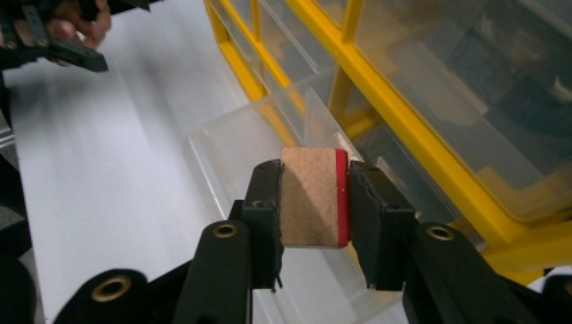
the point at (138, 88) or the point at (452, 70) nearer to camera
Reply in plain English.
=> Pretty sure it's the point at (452, 70).
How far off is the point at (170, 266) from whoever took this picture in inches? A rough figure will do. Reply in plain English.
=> Approximately 12 in.
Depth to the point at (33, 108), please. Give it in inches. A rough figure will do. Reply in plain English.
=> That's 16 in.
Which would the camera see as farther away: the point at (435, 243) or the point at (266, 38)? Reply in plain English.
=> That would be the point at (266, 38).
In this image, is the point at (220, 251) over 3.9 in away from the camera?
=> No
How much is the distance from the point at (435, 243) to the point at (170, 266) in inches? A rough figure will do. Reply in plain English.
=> Approximately 12 in.
